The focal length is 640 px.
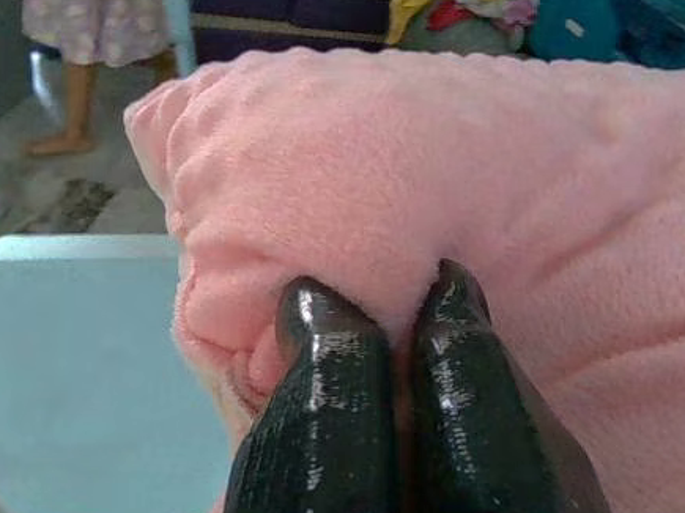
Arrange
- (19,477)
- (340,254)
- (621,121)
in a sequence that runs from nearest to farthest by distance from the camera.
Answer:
(340,254) → (621,121) → (19,477)

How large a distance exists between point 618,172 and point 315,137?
2.54 inches

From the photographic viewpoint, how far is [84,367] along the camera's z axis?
342 millimetres

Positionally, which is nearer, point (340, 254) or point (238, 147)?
point (340, 254)

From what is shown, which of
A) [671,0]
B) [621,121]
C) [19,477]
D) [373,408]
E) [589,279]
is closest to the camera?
[373,408]

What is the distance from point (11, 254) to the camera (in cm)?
31.6

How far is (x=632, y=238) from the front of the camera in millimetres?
120

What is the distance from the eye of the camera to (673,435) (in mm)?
91

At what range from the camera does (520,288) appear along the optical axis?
0.111 metres

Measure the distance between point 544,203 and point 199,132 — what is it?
0.255 ft

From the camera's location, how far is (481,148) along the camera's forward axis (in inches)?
4.56

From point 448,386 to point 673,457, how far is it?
0.140 feet

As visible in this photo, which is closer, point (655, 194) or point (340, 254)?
point (340, 254)

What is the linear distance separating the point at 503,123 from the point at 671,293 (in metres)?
0.044

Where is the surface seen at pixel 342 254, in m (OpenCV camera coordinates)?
(0.000, 0.000, 0.091)

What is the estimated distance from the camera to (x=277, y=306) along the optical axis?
0.097 meters

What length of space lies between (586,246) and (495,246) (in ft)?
0.070

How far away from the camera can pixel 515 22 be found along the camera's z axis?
1305mm

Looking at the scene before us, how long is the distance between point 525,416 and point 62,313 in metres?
0.308

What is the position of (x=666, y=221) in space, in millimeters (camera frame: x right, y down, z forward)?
(63, -7, 123)

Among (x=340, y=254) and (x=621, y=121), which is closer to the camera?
(x=340, y=254)

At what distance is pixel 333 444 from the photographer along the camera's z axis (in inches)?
2.39

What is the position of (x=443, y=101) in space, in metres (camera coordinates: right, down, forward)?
(0.020, -0.030, 0.123)
